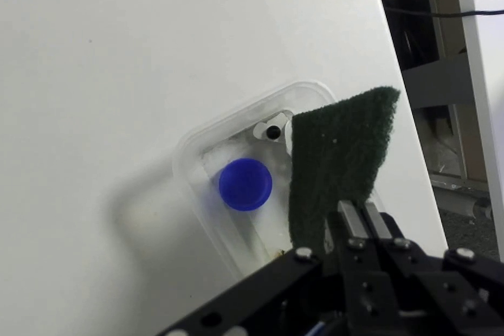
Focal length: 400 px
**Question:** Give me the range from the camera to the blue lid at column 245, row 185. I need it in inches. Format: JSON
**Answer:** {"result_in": 11}

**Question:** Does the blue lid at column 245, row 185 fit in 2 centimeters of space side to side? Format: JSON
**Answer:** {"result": false}

